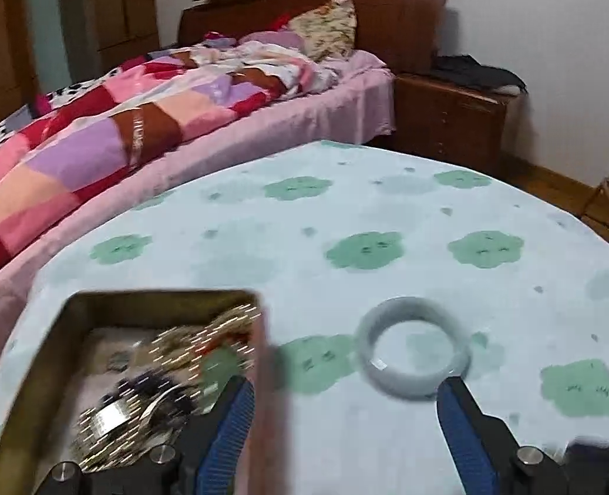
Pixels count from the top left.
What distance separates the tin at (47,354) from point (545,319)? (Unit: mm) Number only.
347
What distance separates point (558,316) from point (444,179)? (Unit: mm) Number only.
203
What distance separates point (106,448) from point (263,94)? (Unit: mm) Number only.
1182
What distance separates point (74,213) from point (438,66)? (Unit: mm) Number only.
1566
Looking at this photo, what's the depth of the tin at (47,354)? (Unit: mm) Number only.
184
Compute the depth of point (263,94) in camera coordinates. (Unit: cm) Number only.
115.4
